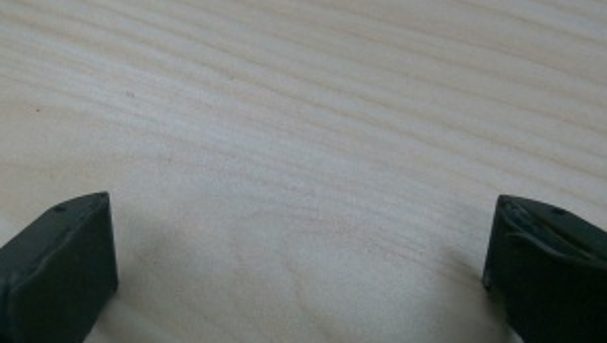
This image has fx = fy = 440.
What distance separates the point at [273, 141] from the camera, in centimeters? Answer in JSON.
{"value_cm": 12}
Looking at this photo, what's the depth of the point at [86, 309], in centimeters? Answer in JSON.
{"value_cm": 7}
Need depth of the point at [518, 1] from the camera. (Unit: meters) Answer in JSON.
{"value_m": 0.16}
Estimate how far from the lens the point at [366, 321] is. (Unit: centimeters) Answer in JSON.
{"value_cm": 10}
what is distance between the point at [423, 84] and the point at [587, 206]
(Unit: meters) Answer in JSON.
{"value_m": 0.05}
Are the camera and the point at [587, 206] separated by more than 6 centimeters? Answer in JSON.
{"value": true}
